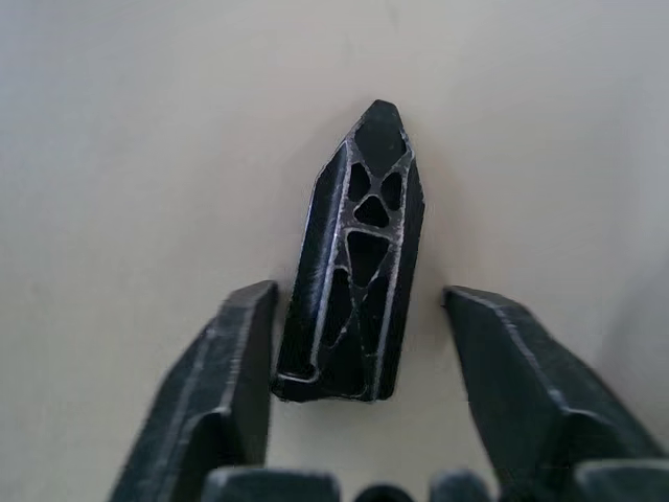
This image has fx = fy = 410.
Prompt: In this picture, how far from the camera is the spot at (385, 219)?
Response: 8.7 cm

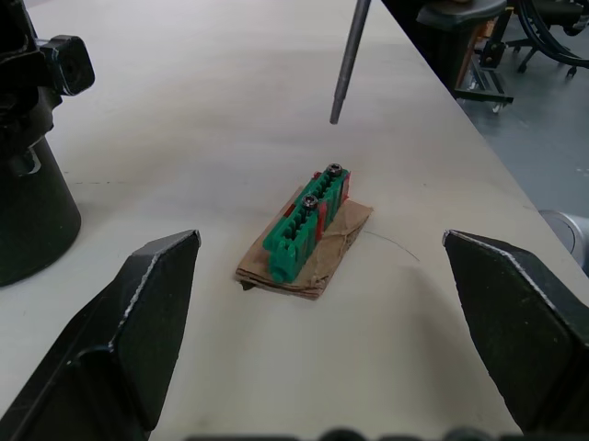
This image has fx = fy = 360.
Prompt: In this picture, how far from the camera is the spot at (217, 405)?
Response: 8.2 cm

